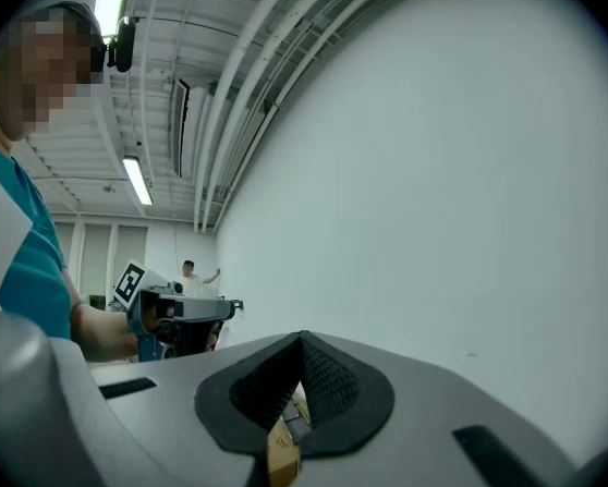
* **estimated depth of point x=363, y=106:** 54.2 centimetres
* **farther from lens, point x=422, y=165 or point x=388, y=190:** Point x=388, y=190
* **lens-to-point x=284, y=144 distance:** 108.1 centimetres
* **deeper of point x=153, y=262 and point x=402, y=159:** Point x=153, y=262
